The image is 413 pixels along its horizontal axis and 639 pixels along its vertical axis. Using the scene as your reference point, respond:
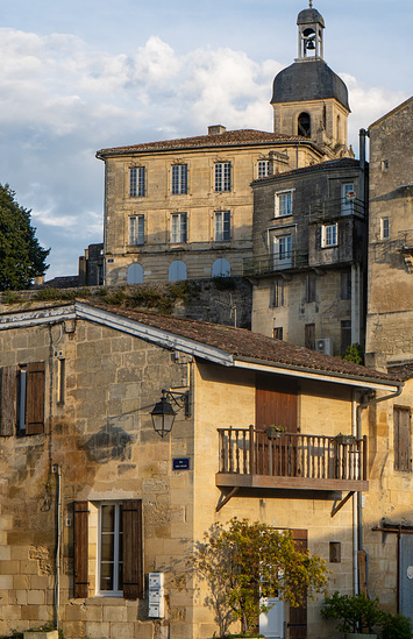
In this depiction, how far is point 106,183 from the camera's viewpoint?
66597 mm

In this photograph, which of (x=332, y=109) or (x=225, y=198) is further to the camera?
(x=332, y=109)

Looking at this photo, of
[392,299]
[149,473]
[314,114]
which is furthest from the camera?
[314,114]

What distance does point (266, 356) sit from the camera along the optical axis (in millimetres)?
20844

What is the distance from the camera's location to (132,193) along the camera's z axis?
2601 inches

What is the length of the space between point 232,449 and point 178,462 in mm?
1062

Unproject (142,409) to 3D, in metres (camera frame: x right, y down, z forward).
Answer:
(-1.15, 1.61, 20.76)

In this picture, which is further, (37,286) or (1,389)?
(37,286)

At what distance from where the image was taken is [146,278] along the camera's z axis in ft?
210

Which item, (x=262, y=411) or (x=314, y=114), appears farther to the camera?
(x=314, y=114)

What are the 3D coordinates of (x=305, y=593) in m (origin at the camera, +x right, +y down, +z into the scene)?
(1.84, 5.08, 21.45)

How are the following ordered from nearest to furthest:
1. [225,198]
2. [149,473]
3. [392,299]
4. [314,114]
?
[149,473] → [392,299] → [225,198] → [314,114]

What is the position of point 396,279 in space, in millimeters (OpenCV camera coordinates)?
(7965, -1662, 48482)

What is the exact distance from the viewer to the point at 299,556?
20302 millimetres

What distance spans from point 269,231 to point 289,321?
598 cm

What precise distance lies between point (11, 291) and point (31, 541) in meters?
41.0

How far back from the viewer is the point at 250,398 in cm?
2147

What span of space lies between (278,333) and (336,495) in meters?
30.5

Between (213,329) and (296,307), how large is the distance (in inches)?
1156

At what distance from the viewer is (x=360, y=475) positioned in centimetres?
2251

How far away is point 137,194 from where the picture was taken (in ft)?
216

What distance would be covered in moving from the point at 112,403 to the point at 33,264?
4798 cm

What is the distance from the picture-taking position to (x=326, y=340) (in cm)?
5059
